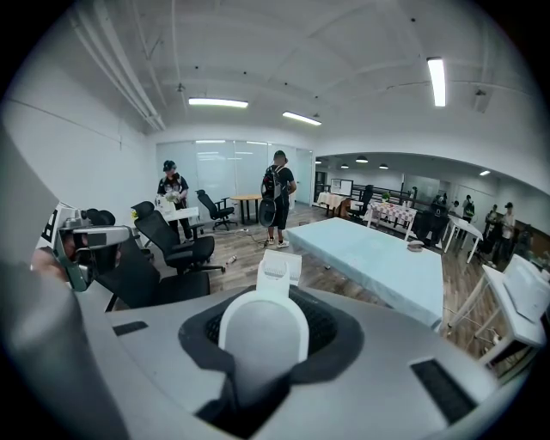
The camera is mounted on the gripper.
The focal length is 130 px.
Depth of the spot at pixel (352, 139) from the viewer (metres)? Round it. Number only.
3.1
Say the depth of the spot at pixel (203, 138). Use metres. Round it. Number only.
2.8
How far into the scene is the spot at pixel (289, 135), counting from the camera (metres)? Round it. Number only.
3.8
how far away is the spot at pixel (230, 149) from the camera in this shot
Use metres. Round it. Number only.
3.2
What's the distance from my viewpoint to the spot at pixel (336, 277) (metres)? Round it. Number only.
1.6
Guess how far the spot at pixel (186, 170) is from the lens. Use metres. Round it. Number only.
2.9
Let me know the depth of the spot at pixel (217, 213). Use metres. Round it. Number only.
3.0
